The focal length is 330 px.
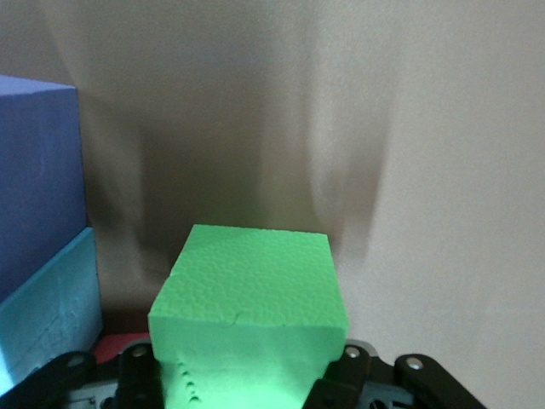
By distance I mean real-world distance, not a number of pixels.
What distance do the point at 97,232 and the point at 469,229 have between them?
0.561 ft

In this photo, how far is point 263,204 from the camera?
0.145m

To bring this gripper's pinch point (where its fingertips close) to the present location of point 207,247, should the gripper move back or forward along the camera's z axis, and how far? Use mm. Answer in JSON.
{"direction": "back", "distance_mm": 34}

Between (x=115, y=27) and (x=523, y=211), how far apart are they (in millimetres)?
185

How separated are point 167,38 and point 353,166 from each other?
8.7 centimetres

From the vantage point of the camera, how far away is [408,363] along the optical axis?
105mm

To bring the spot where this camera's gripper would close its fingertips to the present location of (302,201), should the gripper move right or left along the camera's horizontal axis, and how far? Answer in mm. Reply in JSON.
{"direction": "right", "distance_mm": 22}

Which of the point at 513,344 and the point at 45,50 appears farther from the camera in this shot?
the point at 513,344

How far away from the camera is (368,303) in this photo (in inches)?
6.61

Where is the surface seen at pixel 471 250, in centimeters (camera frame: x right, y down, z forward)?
(9.4, 2.0, 15.7)

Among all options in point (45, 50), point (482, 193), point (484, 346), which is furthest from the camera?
point (484, 346)

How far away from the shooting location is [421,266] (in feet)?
0.524

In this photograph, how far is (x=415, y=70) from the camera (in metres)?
0.125

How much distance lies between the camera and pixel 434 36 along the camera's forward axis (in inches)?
4.73

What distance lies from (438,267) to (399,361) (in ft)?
0.226

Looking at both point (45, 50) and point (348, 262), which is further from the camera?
point (348, 262)

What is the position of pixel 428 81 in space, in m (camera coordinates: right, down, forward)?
(0.059, -0.049, 0.126)

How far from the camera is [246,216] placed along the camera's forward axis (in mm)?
147

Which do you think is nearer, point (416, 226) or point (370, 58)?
point (370, 58)

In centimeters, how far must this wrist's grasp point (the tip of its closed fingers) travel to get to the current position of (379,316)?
6.5

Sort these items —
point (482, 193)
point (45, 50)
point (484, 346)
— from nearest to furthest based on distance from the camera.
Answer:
point (45, 50)
point (482, 193)
point (484, 346)

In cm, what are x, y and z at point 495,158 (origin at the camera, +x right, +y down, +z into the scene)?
(9.3, -2.1, 13.9)

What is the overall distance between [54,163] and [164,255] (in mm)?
60

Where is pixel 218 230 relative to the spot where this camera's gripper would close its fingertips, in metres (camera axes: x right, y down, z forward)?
(-0.014, -0.053, -0.020)

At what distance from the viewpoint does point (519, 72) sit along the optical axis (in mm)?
126

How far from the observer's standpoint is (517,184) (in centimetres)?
14.4

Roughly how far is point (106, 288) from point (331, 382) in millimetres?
121
